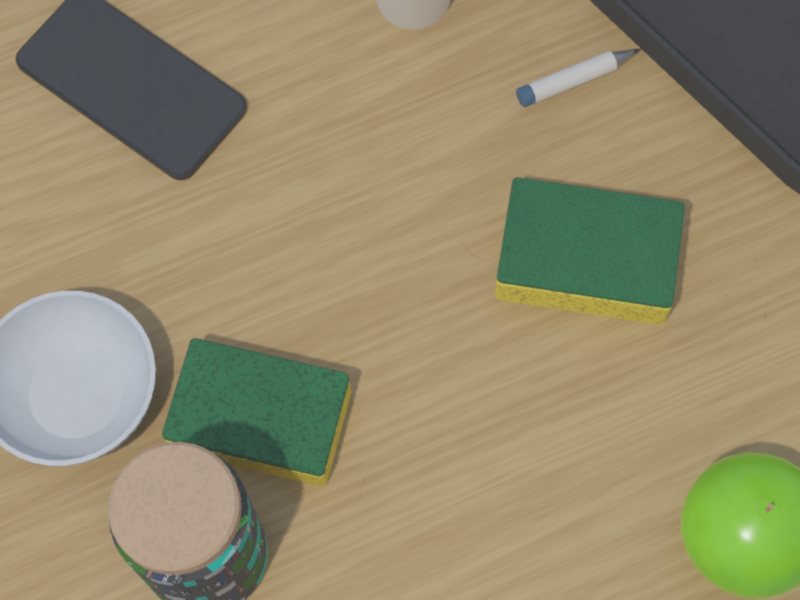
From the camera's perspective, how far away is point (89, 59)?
1082mm

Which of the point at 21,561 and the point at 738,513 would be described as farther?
the point at 21,561

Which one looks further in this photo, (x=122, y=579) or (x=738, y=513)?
(x=122, y=579)

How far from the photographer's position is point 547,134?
3.499 ft

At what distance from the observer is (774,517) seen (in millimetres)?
900

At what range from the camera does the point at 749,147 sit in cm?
105.7

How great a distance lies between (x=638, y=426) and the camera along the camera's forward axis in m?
0.998

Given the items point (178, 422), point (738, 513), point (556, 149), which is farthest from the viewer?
point (556, 149)

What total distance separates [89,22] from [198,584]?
41.7cm

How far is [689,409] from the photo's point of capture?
3.285 feet

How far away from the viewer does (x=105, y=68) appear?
3.542 ft

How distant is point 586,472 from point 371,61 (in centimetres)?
31.1

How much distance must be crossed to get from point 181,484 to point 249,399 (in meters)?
0.130

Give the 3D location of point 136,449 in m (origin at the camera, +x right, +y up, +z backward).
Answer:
(-0.161, -0.092, -0.999)

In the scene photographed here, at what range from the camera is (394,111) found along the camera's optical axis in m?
1.074

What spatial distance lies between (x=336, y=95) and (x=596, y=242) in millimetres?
207

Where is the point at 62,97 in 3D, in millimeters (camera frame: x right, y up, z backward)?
(-222, 133, -1074)
